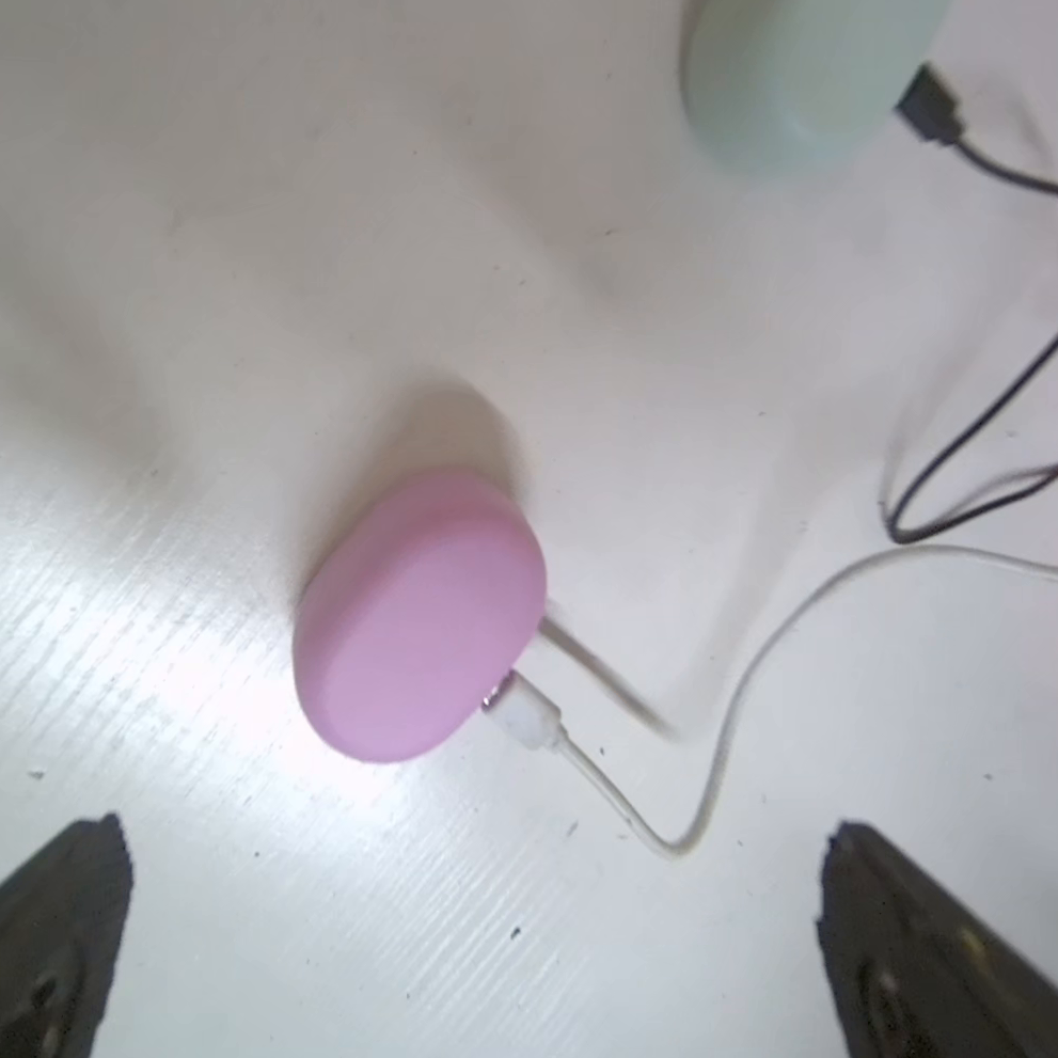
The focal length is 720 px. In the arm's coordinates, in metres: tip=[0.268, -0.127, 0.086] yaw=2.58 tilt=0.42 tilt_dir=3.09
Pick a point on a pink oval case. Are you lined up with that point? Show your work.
Pink oval case: pixel (422, 606)
Where the gripper would land: (370, 647)
Error right in the picture ≈ 0.010 m
Error up in the picture ≈ 0.008 m
Picture right, in the arm's axes = (cos(yaw), sin(yaw)) = (cos(2.58), sin(2.58)) = (-0.846, 0.533)
Picture up, in the arm's axes = (-sin(yaw), cos(yaw)) = (-0.533, -0.846)
Move = error right · picture right + error up · picture up = 0.010 · (-0.846, 0.533) + 0.008 · (-0.533, -0.846) = (-0.013, -0.001) m
Target = tip + move = (0.268, -0.127) + (-0.013, -0.001) = (0.255, -0.128) m
Distance to move = √((-0.013)² + (-0.001)²) = 0.013 m
Lined up (within 0.02 m)? 0.013 < 0.02, so yes
